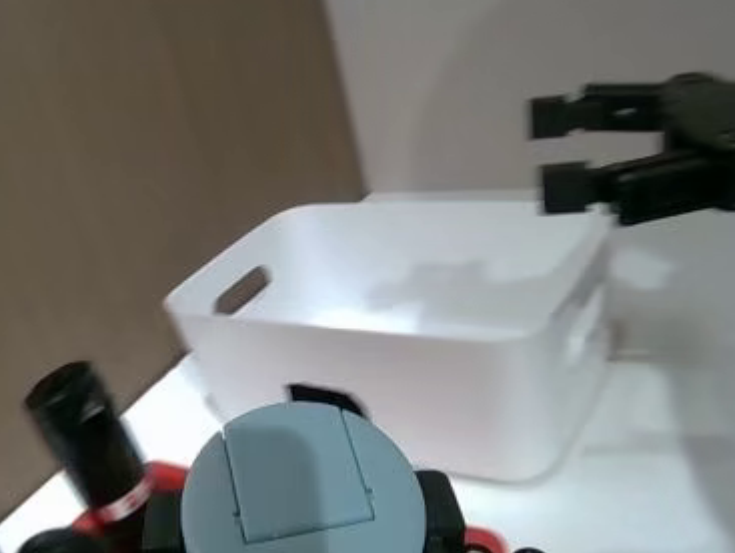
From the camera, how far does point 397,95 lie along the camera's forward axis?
3.091 ft

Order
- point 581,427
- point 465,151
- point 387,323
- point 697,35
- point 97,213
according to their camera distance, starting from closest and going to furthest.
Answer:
point 581,427
point 97,213
point 387,323
point 697,35
point 465,151

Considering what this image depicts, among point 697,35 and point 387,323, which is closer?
point 387,323

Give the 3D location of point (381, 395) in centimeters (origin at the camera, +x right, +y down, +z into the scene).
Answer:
(0.8, 7.7, 52.0)

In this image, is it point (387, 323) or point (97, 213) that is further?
point (387, 323)

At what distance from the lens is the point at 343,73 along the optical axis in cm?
95.5

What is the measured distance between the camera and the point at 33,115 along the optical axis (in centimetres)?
58.4

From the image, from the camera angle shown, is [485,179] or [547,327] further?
[485,179]

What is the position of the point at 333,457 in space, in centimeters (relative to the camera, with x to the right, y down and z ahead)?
(-0.8, 3.9, 17.1)

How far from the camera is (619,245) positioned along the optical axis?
79.3 centimetres

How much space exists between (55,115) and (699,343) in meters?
0.533

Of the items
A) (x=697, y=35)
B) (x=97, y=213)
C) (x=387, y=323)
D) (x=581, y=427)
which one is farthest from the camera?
(x=697, y=35)

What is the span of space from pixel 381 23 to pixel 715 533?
2.078ft

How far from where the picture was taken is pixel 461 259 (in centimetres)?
67.2

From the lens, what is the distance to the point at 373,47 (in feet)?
3.016

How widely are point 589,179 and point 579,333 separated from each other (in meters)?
0.253

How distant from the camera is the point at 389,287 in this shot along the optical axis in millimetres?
713

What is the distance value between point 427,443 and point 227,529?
380 mm

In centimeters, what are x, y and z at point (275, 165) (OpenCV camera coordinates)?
(-10.2, -12.2, 86.1)

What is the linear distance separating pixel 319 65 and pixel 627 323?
0.460 metres

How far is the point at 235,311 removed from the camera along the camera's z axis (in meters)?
0.793

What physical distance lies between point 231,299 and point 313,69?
0.302m

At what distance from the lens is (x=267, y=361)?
21.73 inches
